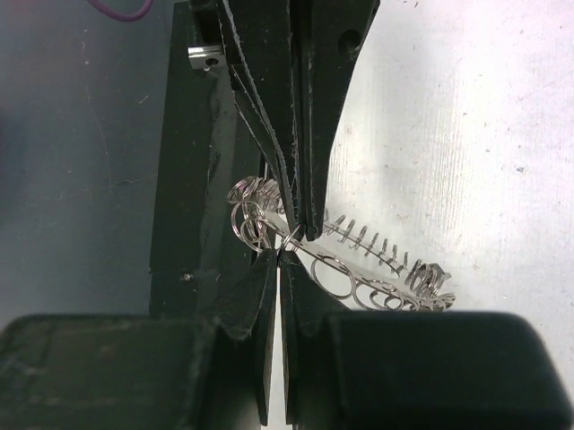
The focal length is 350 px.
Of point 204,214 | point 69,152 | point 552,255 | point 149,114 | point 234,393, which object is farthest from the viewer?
point 69,152

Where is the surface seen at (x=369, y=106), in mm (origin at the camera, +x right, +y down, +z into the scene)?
(84, -107, 351)

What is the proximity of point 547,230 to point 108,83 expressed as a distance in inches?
20.38

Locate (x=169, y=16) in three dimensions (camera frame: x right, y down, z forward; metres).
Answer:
(-0.144, -0.245, 0.433)

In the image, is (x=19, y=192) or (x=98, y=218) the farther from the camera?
(x=19, y=192)

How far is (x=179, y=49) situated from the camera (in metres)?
0.425

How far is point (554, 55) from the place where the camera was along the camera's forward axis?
0.990 feet

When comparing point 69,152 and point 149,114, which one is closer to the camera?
point 149,114

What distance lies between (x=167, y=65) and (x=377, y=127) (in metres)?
0.267

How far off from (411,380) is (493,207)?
33.3 centimetres

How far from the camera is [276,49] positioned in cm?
10.9

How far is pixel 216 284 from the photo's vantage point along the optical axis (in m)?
0.397

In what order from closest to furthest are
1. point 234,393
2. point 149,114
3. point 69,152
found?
point 234,393, point 149,114, point 69,152

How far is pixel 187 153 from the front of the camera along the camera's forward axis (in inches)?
16.36

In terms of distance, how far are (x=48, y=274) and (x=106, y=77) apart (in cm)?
27.9

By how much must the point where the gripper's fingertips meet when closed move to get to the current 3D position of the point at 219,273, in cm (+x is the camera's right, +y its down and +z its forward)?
(-7.1, 4.8, 24.7)

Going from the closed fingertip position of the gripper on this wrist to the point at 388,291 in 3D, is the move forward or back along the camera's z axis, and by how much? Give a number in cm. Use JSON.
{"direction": "forward", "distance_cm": 18.3}

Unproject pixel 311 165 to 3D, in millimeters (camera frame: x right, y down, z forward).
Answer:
(10, -18, 133)

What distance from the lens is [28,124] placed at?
505 mm

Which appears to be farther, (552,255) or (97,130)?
(97,130)

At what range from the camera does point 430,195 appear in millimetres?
329

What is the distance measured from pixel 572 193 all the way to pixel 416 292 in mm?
154

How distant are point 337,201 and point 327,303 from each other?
10.82 inches

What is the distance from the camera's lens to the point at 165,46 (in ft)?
1.420

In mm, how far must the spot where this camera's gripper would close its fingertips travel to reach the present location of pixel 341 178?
223

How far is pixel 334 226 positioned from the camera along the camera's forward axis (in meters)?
0.347

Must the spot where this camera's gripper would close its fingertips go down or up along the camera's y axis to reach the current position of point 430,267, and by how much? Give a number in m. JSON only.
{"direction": "down", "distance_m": 0.031}
